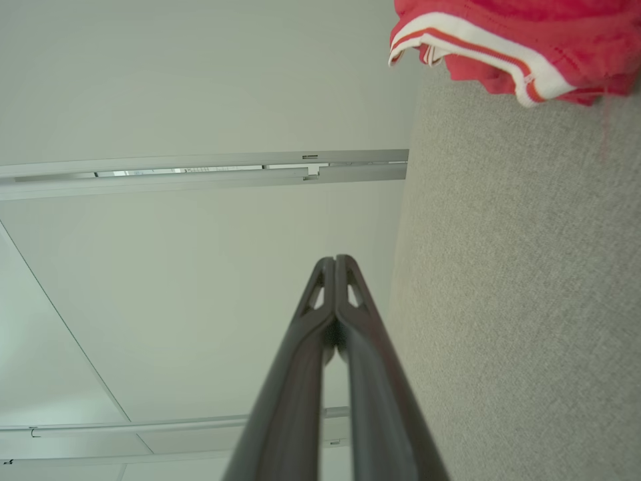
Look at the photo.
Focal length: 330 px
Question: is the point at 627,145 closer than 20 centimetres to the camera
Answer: yes

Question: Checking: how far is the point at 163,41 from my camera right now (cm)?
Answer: Somewhere near 57.3 centimetres.

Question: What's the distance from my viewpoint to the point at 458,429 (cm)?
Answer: I'd estimate 28.4 centimetres.

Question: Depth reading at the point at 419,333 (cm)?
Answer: I'd say 37.1 centimetres.

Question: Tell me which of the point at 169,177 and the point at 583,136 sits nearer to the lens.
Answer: Looks like the point at 583,136.

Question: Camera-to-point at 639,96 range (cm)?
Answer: Estimated at 11.7 centimetres.

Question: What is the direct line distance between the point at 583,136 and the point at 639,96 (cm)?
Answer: Just about 2.7 centimetres.

